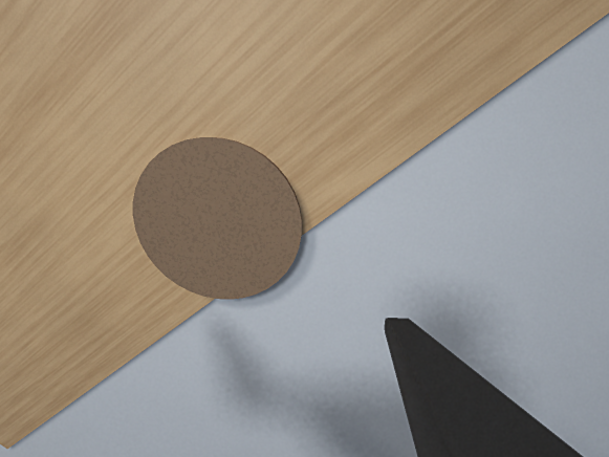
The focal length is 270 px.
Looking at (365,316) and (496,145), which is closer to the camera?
(496,145)

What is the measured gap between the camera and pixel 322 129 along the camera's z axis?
5.05 inches

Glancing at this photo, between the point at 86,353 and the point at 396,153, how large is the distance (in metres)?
0.223

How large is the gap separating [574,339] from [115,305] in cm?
27.3

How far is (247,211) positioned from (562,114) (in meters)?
0.154

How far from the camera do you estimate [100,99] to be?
0.431 feet

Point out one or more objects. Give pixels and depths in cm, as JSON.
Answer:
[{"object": "coaster", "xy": [217, 217], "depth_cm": 14.2}]

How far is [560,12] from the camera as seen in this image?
107 mm

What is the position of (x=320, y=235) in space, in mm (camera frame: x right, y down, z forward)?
(9, 4, 147)

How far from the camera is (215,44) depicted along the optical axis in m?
0.120

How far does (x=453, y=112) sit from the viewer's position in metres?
0.122

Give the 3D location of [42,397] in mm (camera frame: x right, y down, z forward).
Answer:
(-179, 116, 197)

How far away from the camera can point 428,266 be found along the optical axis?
148 millimetres

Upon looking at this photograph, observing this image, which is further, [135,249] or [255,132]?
[135,249]

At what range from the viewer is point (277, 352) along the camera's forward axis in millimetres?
174

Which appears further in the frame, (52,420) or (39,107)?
(52,420)

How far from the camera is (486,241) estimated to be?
5.56 inches

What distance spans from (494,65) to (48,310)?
0.892ft
